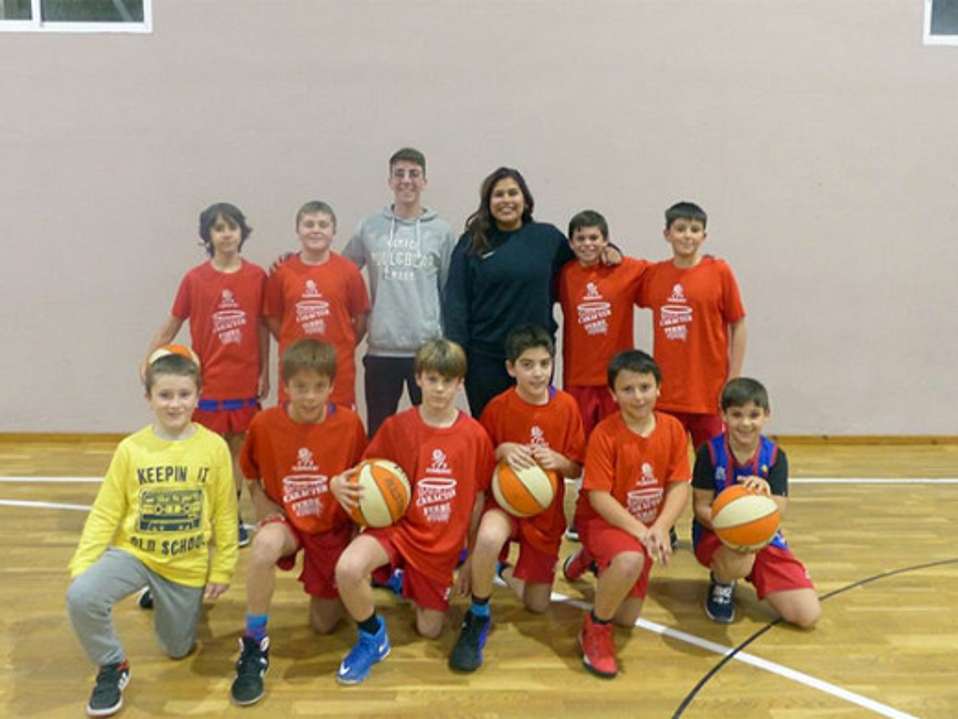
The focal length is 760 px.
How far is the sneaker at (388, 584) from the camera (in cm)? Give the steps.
Opposite edges: (372, 582), (403, 582)
Physical size parallel to the image plane ≈ 11.6 cm
Size in the image = 403 - 372 = 31 px
Distance from the camera = focal length · physical size / size in the image = 760 · 11.6 / 31 = 284.4 cm
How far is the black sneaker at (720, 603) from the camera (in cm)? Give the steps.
Opposite edges: (723, 582), (718, 623)
Physical size parallel to the image plane ≈ 14.2 cm
Size in the image = √((723 - 718)² + (623 - 582)²) = 41 px
Distance from the camera = focal length · physical size / size in the image = 760 · 14.2 / 41 = 263.2 cm
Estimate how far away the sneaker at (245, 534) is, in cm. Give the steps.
Opposite edges: (241, 516), (241, 548)
Physical size parallel to the image plane ≈ 13.9 cm
Size in the image = 548 - 516 = 32 px
Distance from the camera = focal length · physical size / size in the image = 760 · 13.9 / 32 = 330.1 cm
